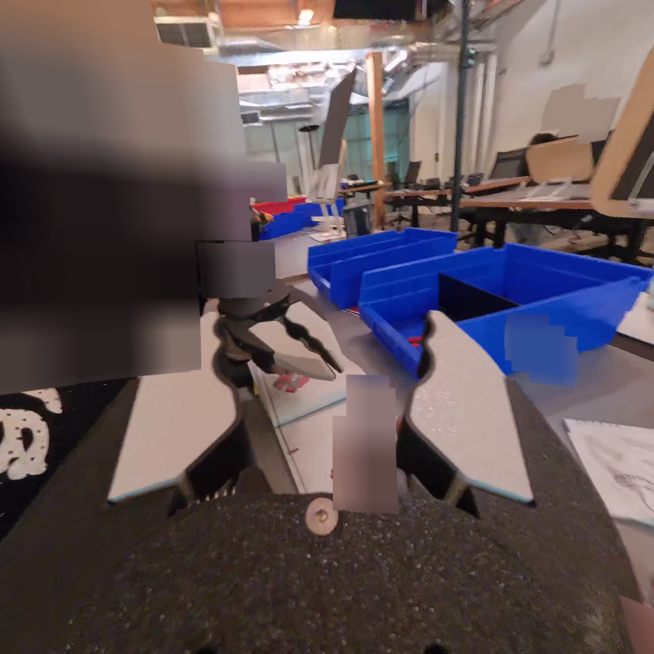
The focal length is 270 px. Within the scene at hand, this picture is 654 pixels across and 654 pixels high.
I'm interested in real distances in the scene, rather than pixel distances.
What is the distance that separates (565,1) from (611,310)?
599.8 cm

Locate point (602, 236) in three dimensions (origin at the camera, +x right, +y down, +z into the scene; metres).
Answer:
(2.673, -0.875, 2.666)

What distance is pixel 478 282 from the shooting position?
501 mm

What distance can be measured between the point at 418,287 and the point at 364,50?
543.2cm

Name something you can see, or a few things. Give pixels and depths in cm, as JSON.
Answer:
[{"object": "booklet", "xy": [304, 403], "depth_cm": 32.9}]

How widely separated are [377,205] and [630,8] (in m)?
3.370

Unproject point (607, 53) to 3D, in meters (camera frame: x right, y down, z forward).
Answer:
(3.373, -3.291, 3.299)

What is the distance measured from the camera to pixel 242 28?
11.557ft

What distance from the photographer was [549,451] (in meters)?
0.064

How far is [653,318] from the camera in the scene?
1.299 ft

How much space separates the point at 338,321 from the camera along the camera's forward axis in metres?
0.531

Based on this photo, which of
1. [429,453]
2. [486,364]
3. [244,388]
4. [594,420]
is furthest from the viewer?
[244,388]

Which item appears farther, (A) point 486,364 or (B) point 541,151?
(B) point 541,151

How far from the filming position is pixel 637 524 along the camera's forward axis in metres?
0.193

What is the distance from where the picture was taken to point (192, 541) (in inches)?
1.83

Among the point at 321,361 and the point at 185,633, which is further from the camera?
the point at 321,361

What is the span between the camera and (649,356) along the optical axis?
33.7 centimetres

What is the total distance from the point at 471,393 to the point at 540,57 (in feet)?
20.712
